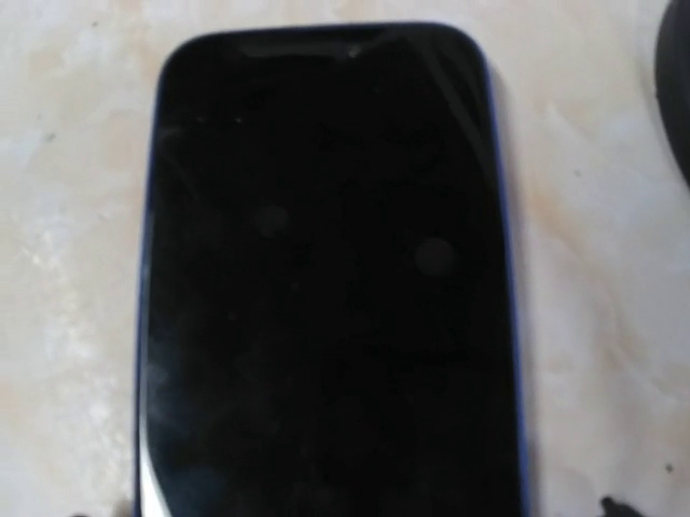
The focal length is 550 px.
Distance from camera to point (567, 59): does it exceed 70 millimeters?
=> yes
How far into the scene is point (522, 340), counting from the camera in mm? Leave out the unit.
=> 105
Tell me the distance from the camera to point (38, 340). [mm] Leave out the unit.
=> 109
How far from point (340, 38) is point (204, 247) in mm? Leave out the unit.
=> 54
Estimate the camera's range to point (170, 185). [mm] Leave out the unit.
=> 109
Give the depth of point (463, 190) relative to the camera. [mm] Leave out the unit.
=> 107
How far away from the viewer does point (204, 247) sit in mm? Leave out the unit.
=> 106
